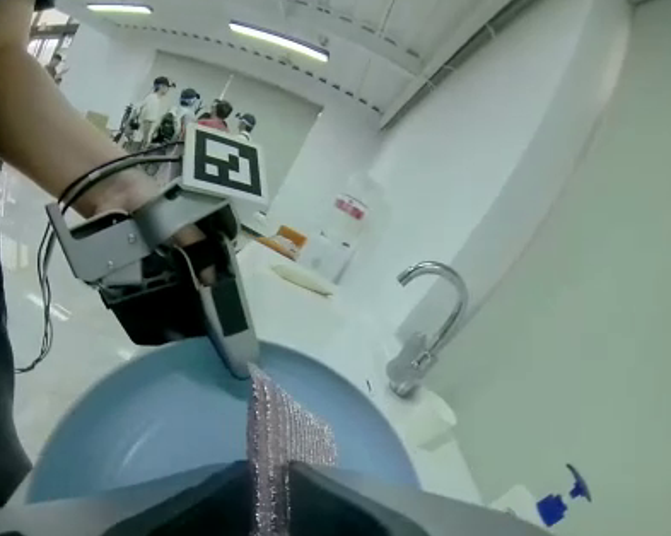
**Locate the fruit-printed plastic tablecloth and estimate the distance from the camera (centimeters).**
I don't see a fruit-printed plastic tablecloth.

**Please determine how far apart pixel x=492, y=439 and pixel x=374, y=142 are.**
425.1 cm

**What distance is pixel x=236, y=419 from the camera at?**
Depth: 15.2 cm.

